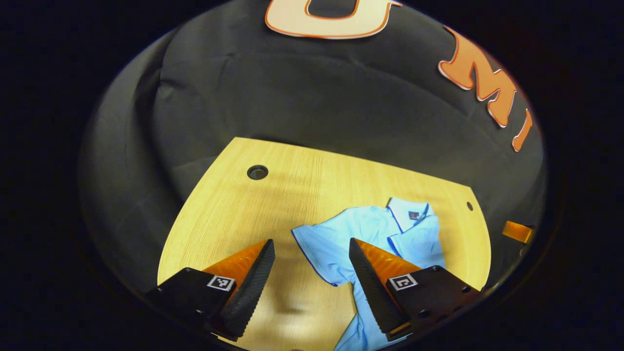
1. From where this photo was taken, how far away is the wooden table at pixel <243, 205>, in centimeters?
31.0 centimeters or so.
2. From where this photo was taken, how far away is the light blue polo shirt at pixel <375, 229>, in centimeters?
31.1 centimeters or so.
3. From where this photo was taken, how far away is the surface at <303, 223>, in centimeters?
30.4 centimeters or so.
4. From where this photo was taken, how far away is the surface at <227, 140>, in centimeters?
47.1 centimeters or so.
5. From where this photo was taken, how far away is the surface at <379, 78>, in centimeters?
25.7 centimeters or so.
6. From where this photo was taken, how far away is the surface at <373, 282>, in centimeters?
7.4 centimeters or so.
